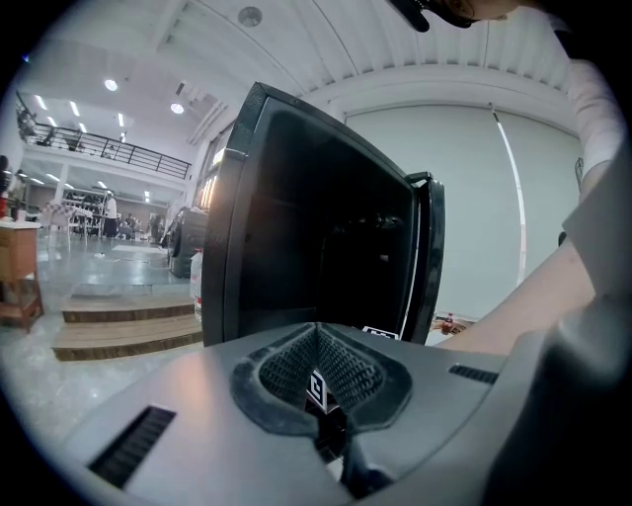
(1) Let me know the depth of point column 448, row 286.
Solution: 986 mm
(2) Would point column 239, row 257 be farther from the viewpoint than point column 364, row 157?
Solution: no
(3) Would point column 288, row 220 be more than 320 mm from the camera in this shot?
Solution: yes
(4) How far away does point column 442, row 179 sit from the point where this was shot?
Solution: 1031 mm
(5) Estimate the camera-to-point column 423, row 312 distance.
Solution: 267 mm
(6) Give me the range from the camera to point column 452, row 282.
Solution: 971 mm
